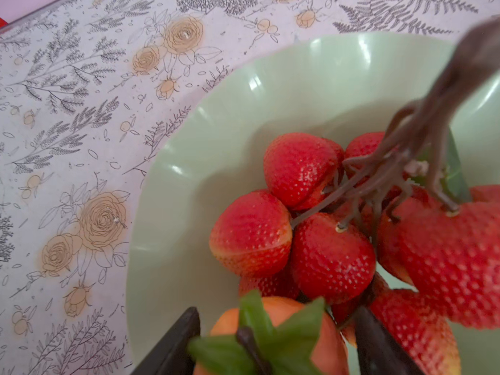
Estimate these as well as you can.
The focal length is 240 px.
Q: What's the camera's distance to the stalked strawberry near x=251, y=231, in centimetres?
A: 10.1 centimetres
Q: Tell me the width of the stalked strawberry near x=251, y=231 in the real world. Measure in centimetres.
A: 3.5 centimetres
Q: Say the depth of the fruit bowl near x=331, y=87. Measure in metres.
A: 0.155 metres
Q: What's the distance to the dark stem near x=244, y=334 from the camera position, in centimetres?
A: 6.5 centimetres
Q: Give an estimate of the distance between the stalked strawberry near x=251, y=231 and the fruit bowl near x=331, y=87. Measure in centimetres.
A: 10.3 centimetres
